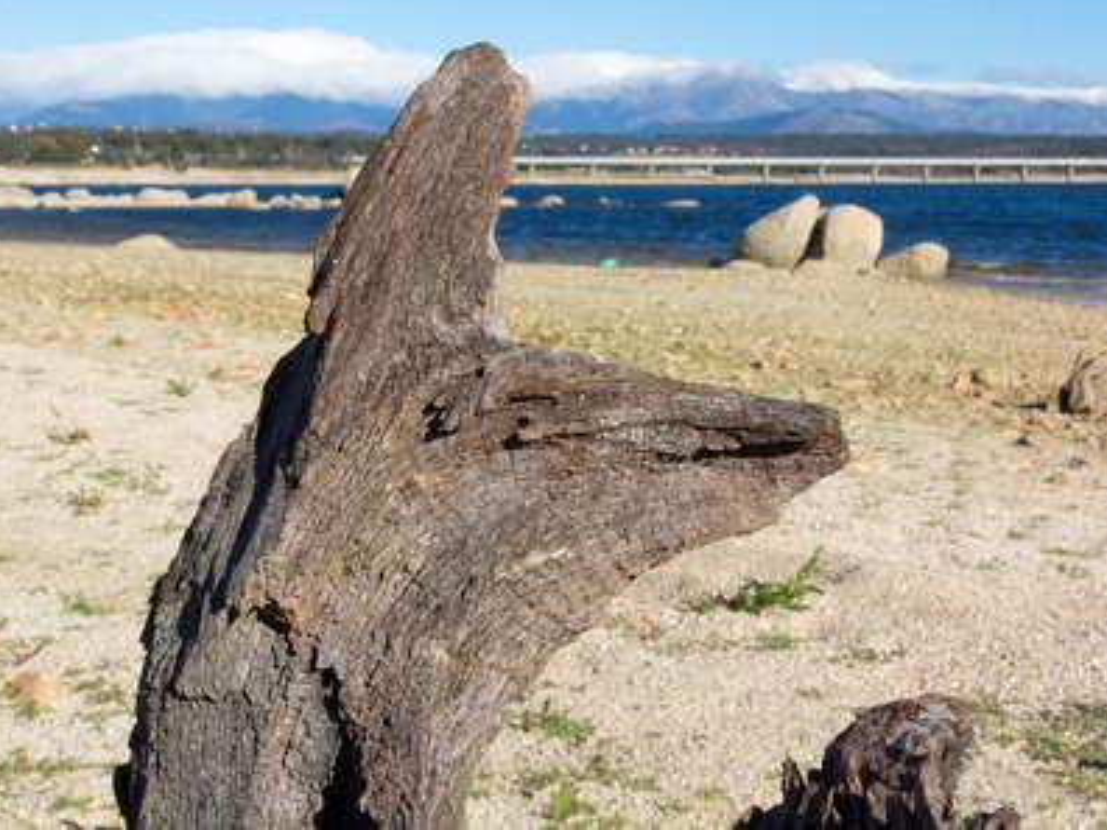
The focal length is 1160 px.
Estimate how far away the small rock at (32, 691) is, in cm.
473.4
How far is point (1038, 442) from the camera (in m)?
9.31
